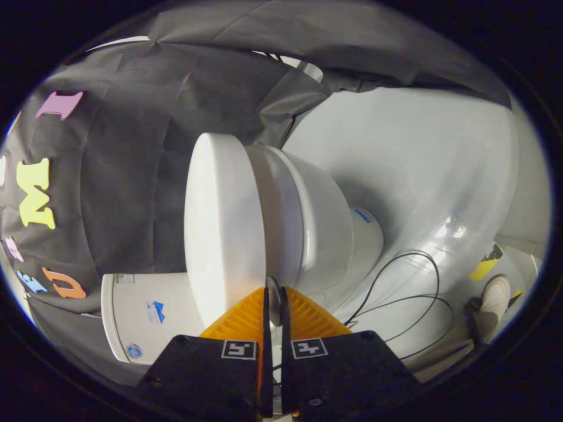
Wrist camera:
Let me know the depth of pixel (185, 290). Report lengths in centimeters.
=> 44.7 centimeters
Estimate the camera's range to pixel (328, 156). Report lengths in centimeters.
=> 63.0 centimeters
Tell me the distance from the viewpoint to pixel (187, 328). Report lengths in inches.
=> 13.3 inches
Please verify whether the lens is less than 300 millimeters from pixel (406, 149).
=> No
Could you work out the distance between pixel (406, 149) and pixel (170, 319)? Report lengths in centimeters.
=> 81.9 centimeters
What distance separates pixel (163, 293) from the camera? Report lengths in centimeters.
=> 40.6 centimeters
